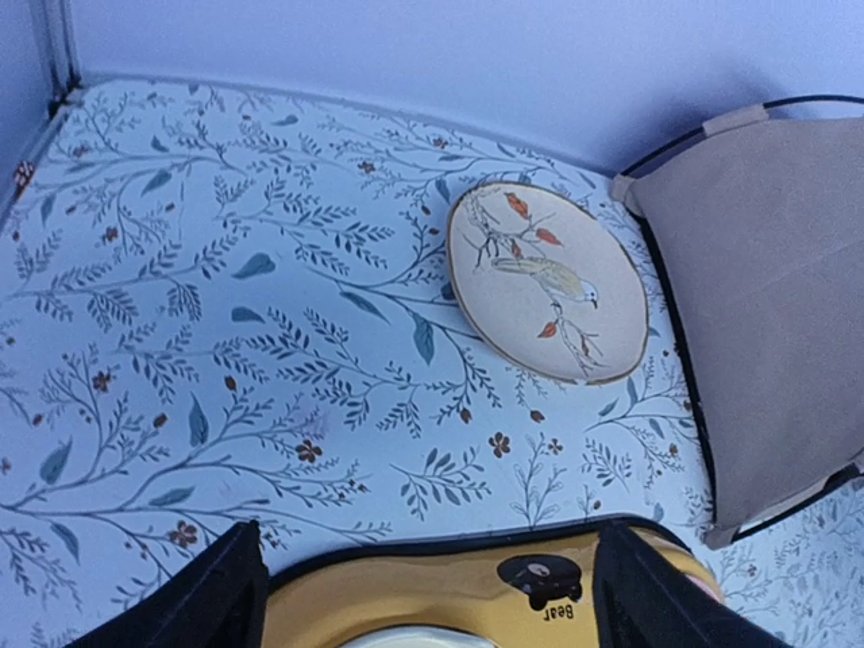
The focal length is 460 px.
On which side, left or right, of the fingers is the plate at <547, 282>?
right
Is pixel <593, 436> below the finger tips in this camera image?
no
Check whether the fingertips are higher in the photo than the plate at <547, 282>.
no
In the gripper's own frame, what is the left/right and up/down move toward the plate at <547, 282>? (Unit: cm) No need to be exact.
10 right / 5 down
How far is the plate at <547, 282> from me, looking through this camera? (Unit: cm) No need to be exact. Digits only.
38
